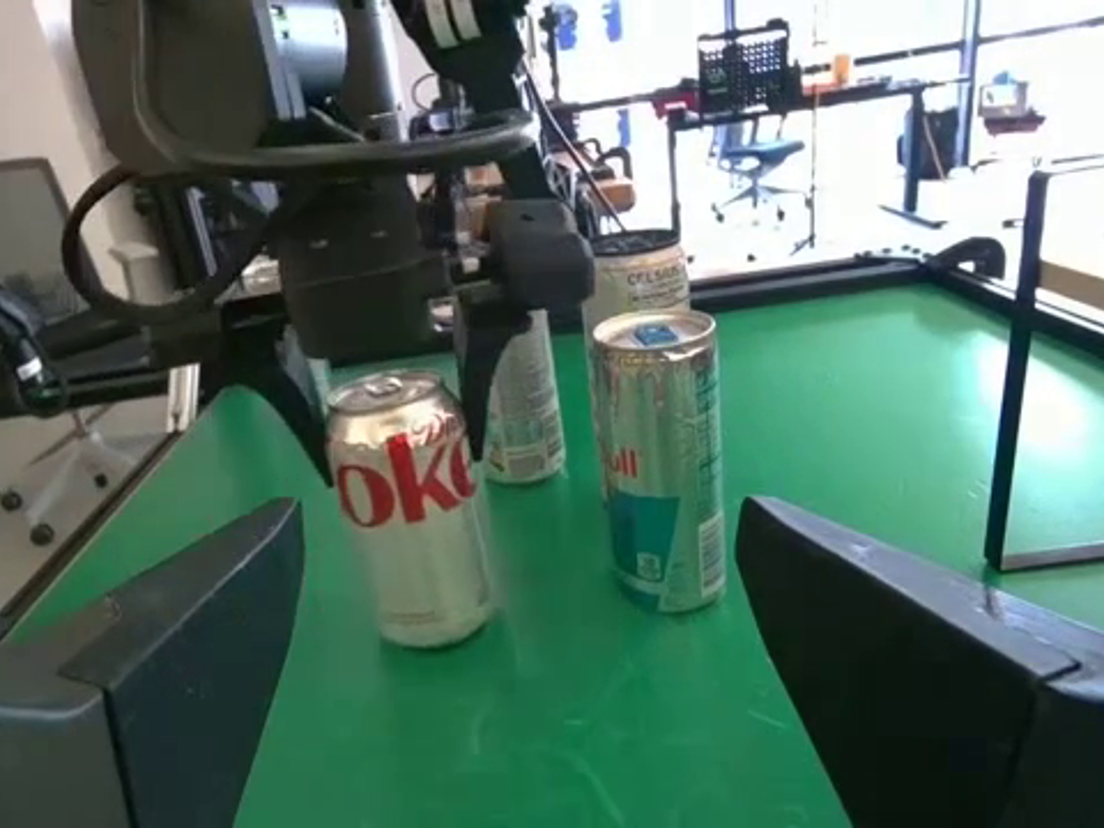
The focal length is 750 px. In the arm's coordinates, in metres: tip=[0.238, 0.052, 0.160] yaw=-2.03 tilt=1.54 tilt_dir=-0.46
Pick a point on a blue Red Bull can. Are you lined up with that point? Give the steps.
Blue Red Bull can: pixel (656, 461)
Where the gripper would land if it went straight down: below the picture
Offset right in the picture ≈ 0.059 m
Offset up in the picture ≈ 0.205 m
Picture right, in the arm's axes = (cos(yaw), sin(yaw)) = (cos(-2.03), sin(-2.03)) = (-0.443, -0.896)
Picture up, in the arm's axes = (-sin(yaw), cos(yaw)) = (0.896, -0.443)
Move = offset right · picture right + offset up · picture up = 0.059 · (-0.443, -0.896) + 0.205 · (0.896, -0.443) = (0.158, -0.144) m
New position = tip + move = (0.238, 0.052) + (0.158, -0.144) = (0.396, -0.092) m
Length of the move = √(0.158² + (-0.144)²) = 0.214 m
Lined up (within 0.02 m)? 0.214 ≥ 0.02, so no
